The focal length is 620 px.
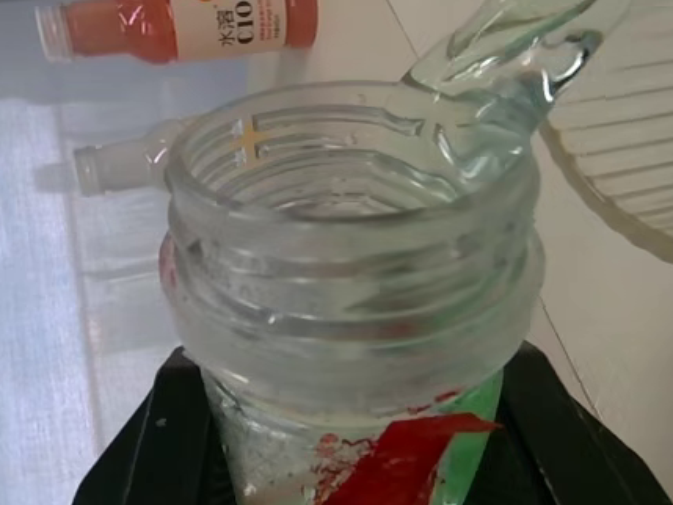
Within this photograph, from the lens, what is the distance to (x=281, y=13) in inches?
18.52

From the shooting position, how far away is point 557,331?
248mm

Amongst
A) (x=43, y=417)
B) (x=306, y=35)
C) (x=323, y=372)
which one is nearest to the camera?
(x=323, y=372)

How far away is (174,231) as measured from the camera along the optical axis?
66 millimetres

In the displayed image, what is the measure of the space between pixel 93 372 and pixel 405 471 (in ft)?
2.395

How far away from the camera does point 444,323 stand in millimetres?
62

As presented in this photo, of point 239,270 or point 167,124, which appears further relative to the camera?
point 167,124

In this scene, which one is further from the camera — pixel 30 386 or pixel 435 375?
pixel 30 386

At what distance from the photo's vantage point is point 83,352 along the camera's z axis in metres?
0.727

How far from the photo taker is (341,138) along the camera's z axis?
0.077 metres

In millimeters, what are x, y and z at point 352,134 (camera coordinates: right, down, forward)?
(2, -14, 77)

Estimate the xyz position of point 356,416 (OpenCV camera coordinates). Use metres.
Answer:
(0.002, 0.016, 0.060)

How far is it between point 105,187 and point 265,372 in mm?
485

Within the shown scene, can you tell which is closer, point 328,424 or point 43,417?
point 328,424

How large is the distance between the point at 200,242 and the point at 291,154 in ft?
0.065

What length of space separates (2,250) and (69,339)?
0.150m

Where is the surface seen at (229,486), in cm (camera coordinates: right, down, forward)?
(-1.2, 2.7, 7.0)

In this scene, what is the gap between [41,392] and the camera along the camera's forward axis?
2.299 feet

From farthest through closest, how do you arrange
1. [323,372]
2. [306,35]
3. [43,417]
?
[43,417] → [306,35] → [323,372]

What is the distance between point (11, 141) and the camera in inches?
30.97

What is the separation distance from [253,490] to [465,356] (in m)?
0.028

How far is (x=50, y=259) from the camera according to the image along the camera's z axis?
769mm

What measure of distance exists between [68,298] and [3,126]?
24.7 cm
